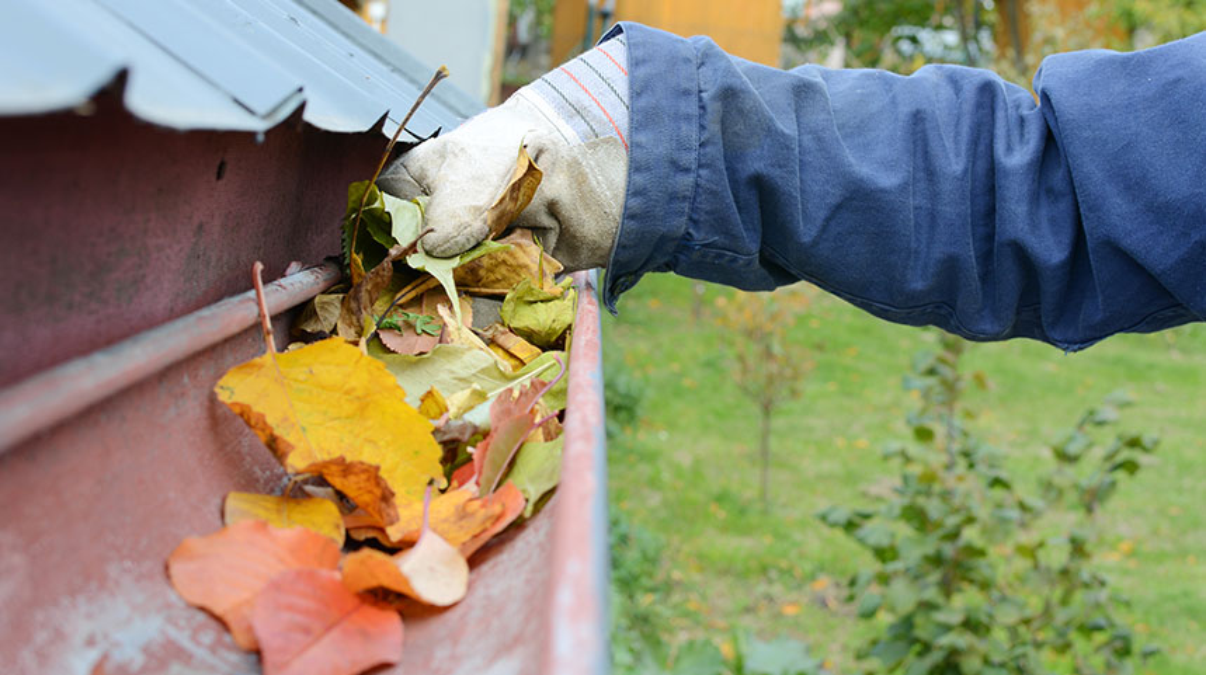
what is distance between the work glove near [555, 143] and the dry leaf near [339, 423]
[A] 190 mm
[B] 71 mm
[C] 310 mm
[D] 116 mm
[C]
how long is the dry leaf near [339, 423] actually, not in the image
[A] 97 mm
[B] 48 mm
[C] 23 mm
[A]
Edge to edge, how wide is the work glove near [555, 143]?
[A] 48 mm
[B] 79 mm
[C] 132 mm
[C]
